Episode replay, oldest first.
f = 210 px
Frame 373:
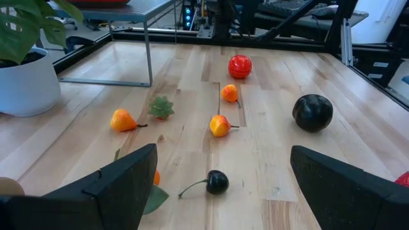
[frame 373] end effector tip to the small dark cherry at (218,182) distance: 4.5 inches
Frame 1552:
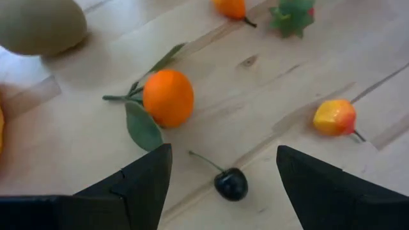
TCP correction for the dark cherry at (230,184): 0.3 inches to the right / 1.7 inches down
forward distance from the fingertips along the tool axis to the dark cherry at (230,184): 1.1 inches
